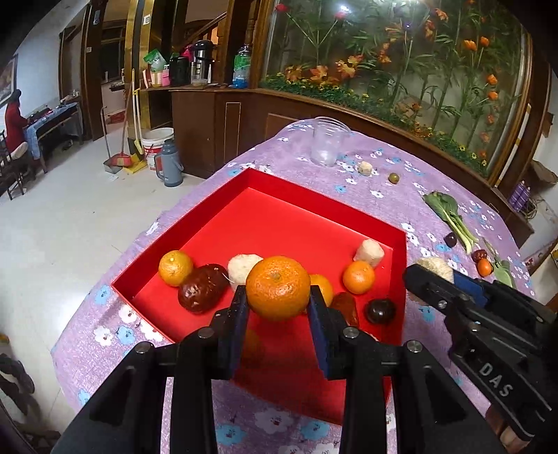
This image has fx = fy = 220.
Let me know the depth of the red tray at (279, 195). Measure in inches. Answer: About 11.8in from the camera.
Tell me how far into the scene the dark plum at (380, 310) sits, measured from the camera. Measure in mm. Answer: Looks like 175mm.
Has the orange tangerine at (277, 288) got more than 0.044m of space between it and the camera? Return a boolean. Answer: true
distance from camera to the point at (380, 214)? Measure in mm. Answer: The point at (380, 214) sits about 322mm away.
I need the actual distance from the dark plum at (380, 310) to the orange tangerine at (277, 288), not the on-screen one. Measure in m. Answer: ~0.127m
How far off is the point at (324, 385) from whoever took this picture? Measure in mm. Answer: I'd estimate 140mm.
